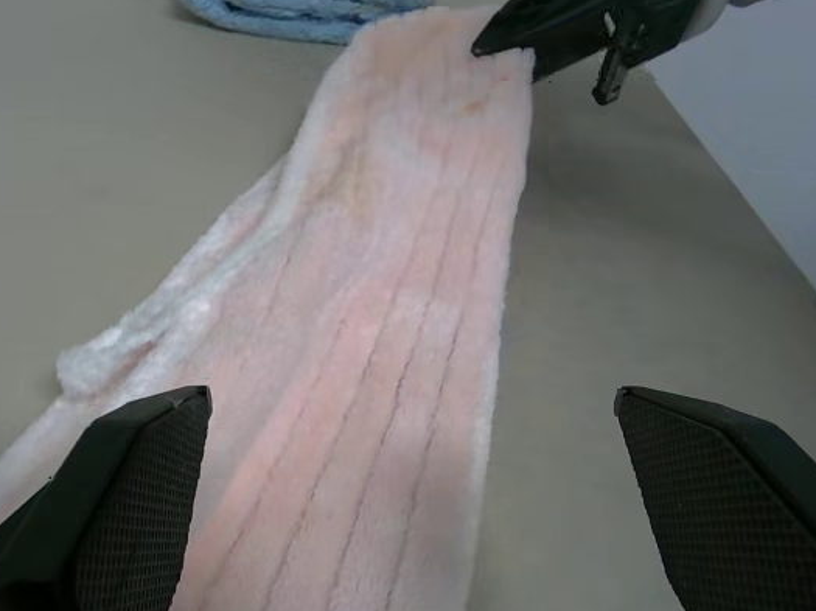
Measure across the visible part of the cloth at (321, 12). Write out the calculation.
Physical size ~ 13.7 cm
Edge pixels: (195, 12), (400, 12)
Apparent size = 400 - 195 = 205 px
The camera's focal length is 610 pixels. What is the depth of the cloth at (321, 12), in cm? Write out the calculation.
Depth = focal length * physical size / apparent size = 610 * 13.7 / 205 = 40.8 cm
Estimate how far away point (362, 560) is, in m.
0.14
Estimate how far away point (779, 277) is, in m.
0.27
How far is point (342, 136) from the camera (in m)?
0.26
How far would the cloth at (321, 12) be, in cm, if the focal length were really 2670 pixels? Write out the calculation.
Depth = focal length * physical size / apparent size = 2670 * 13.7 / 205 = 178.4 cm
